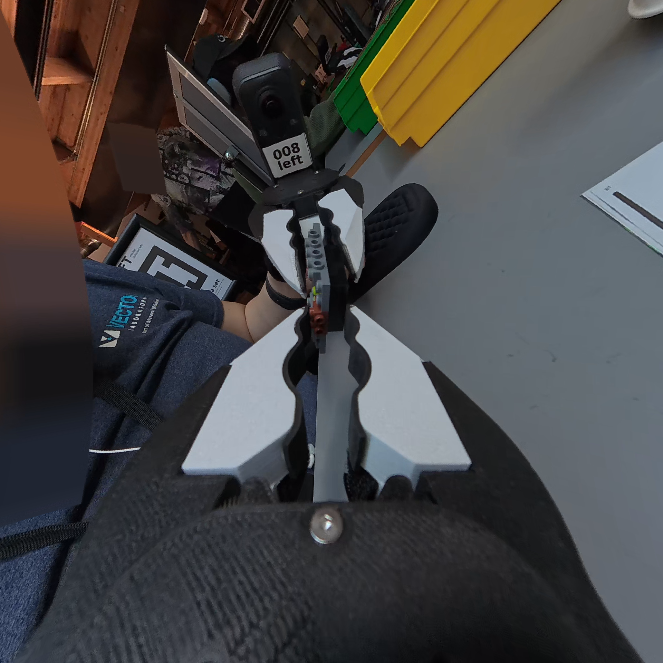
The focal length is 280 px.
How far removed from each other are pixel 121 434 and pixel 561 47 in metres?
0.522

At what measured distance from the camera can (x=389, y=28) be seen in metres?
0.525

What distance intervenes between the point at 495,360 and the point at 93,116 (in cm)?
614.0

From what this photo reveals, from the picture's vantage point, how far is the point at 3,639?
15.3cm

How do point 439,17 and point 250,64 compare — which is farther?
point 439,17

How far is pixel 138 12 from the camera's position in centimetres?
343.7

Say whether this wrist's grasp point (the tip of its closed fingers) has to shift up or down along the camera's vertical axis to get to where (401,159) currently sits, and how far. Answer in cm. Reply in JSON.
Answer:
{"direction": "up", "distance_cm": 25.7}

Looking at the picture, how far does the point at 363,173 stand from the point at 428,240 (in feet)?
1.214

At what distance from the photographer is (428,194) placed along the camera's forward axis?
0.299m

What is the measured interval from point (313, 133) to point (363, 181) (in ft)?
1.769

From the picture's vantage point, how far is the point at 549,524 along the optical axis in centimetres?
5.4

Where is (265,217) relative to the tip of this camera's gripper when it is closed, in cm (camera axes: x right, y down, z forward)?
(-5.2, -7.9, 7.2)

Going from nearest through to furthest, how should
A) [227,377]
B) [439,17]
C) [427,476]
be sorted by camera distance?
[427,476]
[227,377]
[439,17]

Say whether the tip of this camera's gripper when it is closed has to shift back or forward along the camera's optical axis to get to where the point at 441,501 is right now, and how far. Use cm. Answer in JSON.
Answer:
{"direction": "back", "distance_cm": 9.6}

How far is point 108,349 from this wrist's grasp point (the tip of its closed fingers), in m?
0.243

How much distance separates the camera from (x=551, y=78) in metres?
0.249

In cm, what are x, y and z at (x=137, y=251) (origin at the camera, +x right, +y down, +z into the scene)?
(-51.2, -21.1, 73.6)

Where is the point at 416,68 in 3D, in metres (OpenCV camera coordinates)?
(0.101, -0.311, 0.329)

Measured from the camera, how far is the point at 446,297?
21.9 cm

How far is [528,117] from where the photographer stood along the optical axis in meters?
0.247

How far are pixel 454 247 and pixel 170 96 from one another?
18.216ft

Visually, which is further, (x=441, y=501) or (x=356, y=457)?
(x=356, y=457)

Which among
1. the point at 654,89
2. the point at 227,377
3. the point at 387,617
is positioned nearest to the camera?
the point at 387,617

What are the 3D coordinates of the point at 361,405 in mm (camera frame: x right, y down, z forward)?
(9, 21, 79)

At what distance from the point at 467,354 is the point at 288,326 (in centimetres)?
12.5

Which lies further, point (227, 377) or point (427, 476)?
point (227, 377)

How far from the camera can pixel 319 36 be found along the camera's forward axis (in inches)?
180.62
